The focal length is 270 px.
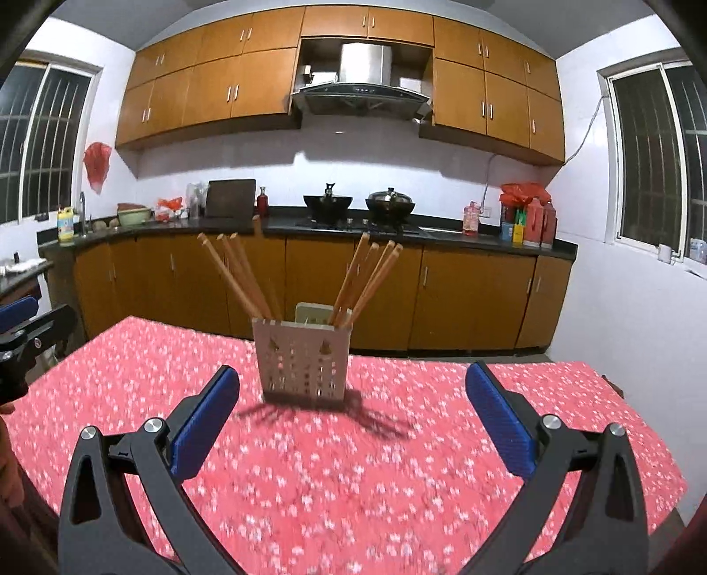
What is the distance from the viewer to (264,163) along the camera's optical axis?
1868 mm

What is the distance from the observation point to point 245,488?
0.23m

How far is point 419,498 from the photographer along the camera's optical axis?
0.24m

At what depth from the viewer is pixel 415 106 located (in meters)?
1.45

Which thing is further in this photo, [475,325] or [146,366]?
[475,325]

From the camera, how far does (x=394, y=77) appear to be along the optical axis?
1657 mm

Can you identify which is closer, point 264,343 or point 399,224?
point 264,343

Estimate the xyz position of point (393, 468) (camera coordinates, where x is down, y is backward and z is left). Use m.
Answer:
(0.225, -0.283, -0.050)

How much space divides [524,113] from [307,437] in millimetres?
2210

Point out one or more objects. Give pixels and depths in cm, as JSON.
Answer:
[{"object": "red flowered worktop", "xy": [397, 486], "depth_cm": 25.6}]

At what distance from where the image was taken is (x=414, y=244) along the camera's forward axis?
58.23 inches

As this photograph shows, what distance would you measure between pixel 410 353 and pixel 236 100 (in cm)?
205.8

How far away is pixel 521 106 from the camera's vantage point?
1358mm

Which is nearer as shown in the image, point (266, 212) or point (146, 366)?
point (146, 366)

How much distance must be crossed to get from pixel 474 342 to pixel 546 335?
0.65 metres

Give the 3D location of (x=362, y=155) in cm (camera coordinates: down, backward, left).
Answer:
(-97.5, -185.6, -6.7)

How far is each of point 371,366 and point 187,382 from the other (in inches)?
13.51

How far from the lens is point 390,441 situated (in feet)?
1.08
